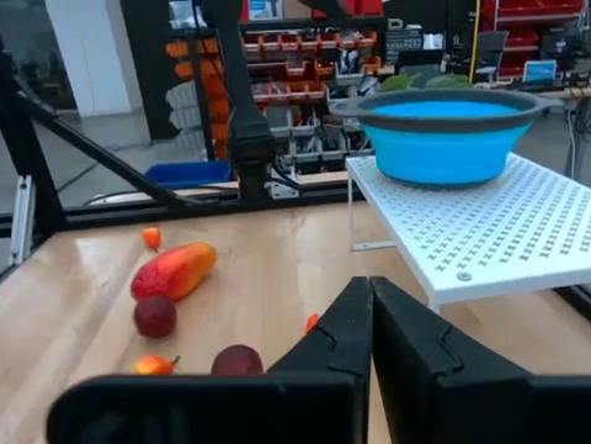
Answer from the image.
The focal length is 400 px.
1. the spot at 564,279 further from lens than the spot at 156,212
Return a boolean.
false
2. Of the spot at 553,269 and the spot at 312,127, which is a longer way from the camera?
the spot at 312,127
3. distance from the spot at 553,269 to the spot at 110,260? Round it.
around 59 centimeters
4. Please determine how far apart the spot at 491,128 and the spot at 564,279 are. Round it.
around 15 centimeters
